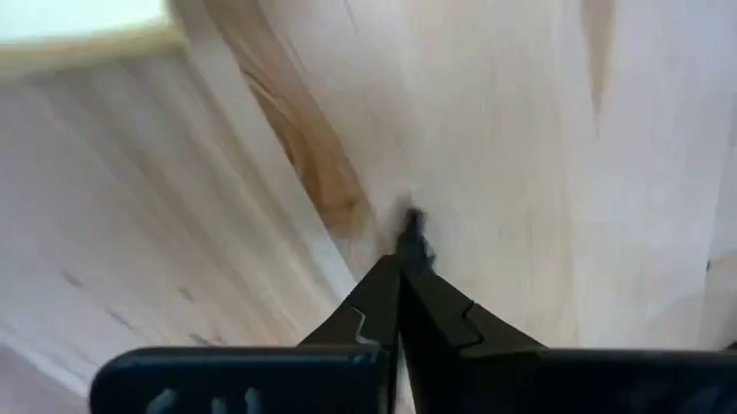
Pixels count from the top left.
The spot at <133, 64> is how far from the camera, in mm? About 83 millimeters
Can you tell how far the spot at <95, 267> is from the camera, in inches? About 3.8 inches
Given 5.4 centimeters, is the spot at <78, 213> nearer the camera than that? No
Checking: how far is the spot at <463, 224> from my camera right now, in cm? About 13.5 centimeters
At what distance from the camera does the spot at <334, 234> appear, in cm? About 11.8 centimeters
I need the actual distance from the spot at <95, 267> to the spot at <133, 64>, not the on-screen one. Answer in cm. About 5.3 centimeters
